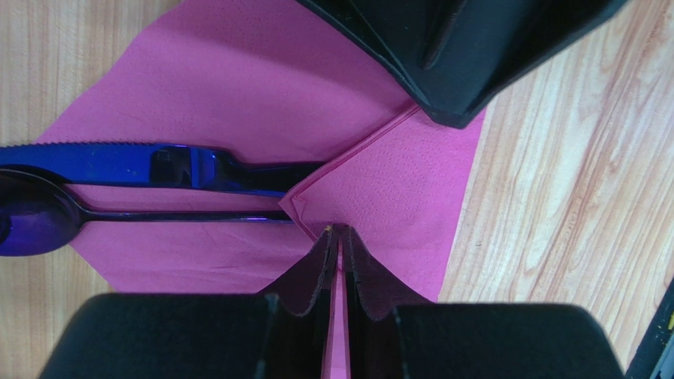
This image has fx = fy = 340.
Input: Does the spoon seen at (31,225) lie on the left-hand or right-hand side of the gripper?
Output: Left for the spoon seen at (31,225).
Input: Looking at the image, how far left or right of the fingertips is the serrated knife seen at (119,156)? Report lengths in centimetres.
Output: 9.3 centimetres to the left, more or less.
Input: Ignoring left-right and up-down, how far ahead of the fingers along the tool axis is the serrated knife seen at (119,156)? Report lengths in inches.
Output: Estimated 0.8 inches.
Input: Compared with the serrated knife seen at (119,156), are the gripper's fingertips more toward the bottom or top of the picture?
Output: The gripper's fingertips are closer to the bottom edge than the serrated knife seen at (119,156).
